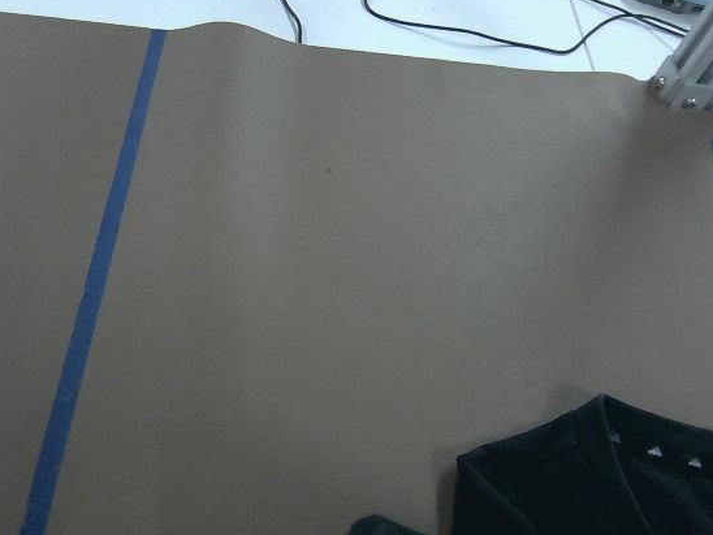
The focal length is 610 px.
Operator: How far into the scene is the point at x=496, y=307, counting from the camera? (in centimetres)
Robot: 34.0 centimetres
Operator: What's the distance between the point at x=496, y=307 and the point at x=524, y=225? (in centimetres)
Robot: 6.5 centimetres
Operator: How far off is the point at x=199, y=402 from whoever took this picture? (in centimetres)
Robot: 28.7 centimetres
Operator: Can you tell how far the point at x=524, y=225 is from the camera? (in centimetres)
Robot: 37.5 centimetres
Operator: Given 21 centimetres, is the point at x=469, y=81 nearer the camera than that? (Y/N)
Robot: N
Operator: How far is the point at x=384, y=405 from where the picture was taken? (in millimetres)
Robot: 299 millimetres
